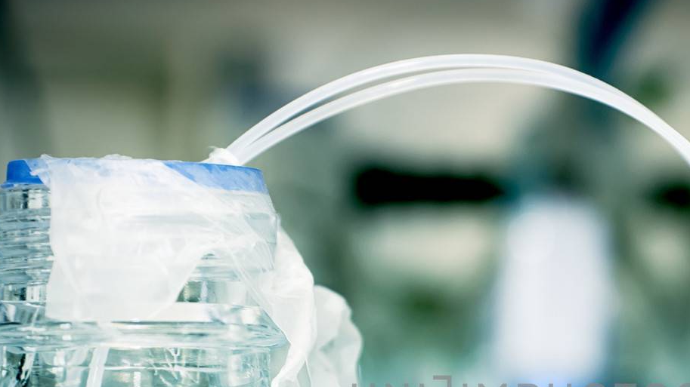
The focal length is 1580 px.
[INFO] the crinkled plastic film @ [163, 250] z-depth: 0.224 metres
